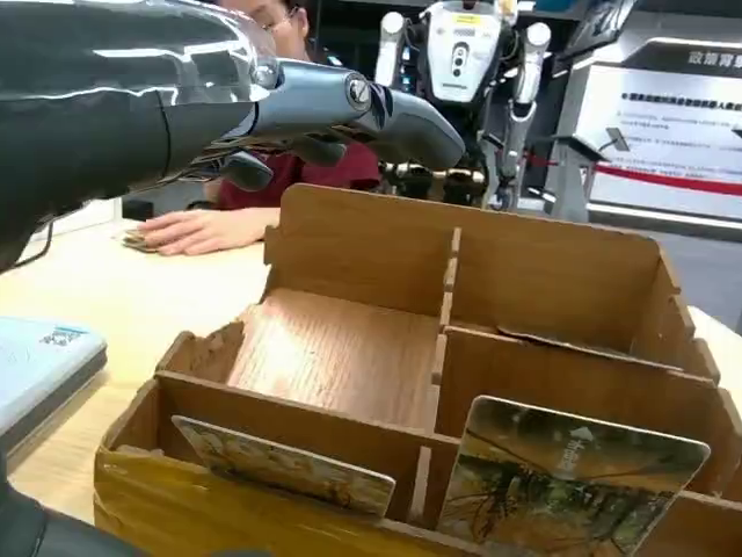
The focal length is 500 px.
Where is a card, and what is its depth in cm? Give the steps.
Position in the image: (566, 482)
Opposite edges: (456, 464), (665, 510)
Span in pixels = √((665 − 456)² + (510 − 464)²) = 214 px
Real span ≈ 5.3 cm
Depth = focal length × real span ÷ span in pixels = 500 × 5.3 ÷ 214 = 12.4 cm
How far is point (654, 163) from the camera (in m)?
4.974
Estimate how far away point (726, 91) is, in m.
4.844
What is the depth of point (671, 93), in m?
4.900
